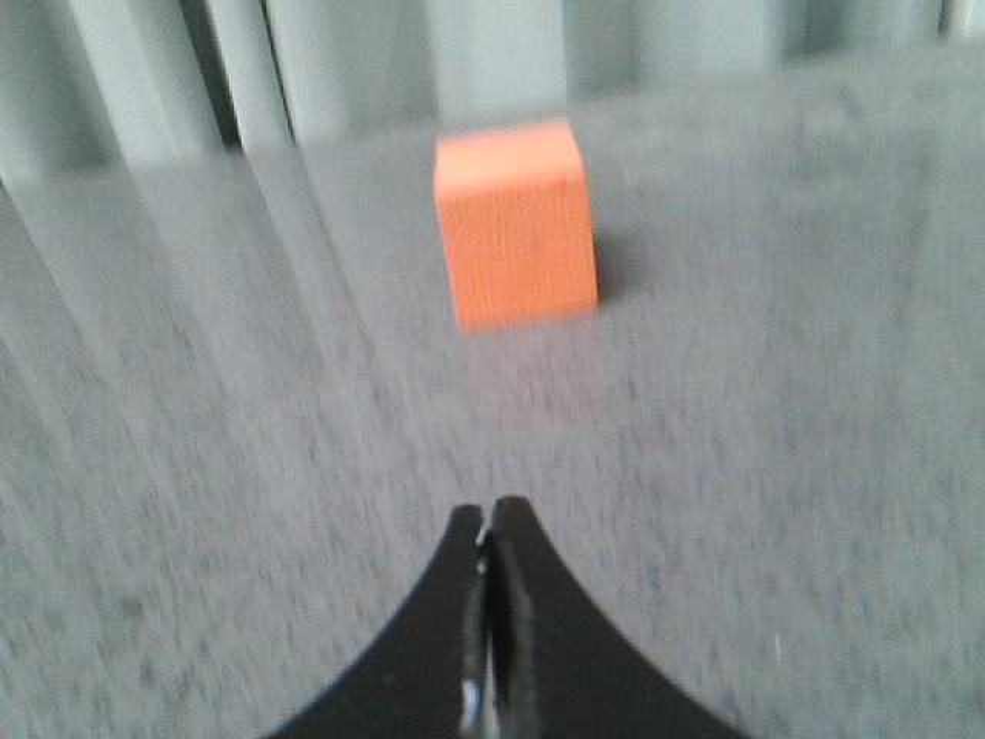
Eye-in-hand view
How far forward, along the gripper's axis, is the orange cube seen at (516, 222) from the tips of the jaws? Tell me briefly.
202 millimeters in the pointing direction.

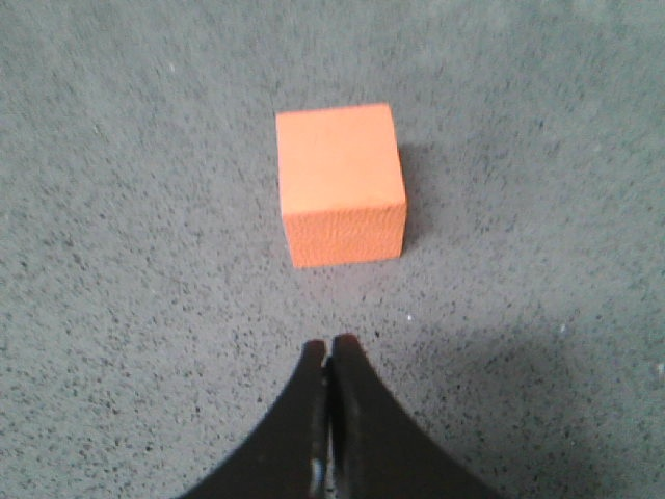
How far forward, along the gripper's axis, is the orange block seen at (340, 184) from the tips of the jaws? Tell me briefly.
137 millimeters in the pointing direction.

